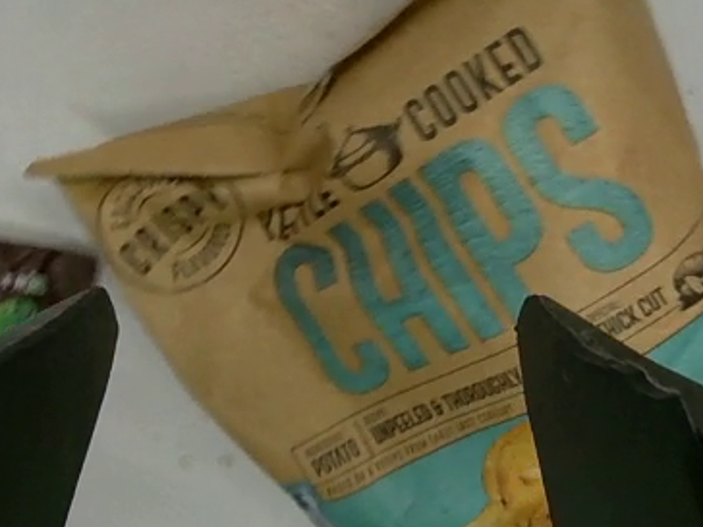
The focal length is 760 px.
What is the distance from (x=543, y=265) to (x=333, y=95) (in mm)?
77

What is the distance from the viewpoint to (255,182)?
0.763ft

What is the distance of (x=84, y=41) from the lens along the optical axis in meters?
0.27

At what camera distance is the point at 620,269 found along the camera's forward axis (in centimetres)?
20.5

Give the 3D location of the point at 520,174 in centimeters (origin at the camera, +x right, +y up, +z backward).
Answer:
(4.5, 2.4, -20.0)

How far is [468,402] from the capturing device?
22.8 centimetres

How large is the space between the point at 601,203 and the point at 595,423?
106mm

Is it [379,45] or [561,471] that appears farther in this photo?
[379,45]

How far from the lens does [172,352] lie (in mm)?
237

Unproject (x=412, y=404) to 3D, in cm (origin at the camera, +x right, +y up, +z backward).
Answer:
(1.9, -4.3, -23.4)

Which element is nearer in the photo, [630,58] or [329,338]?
[630,58]

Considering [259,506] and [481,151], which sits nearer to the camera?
[481,151]

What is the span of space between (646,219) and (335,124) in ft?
0.29

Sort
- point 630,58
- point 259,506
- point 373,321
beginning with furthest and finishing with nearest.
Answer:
point 259,506 > point 373,321 > point 630,58

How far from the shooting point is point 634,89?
198 millimetres

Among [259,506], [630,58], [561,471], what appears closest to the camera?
[561,471]

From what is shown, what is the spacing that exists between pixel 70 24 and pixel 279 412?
0.505 feet

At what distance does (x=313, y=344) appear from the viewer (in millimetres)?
238

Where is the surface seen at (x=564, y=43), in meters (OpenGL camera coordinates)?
(0.055, 0.057, -0.193)

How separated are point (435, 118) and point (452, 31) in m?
0.02

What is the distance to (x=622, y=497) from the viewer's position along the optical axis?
0.318 ft

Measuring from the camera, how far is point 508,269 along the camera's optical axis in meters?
0.21

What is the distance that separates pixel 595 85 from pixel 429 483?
0.420ft
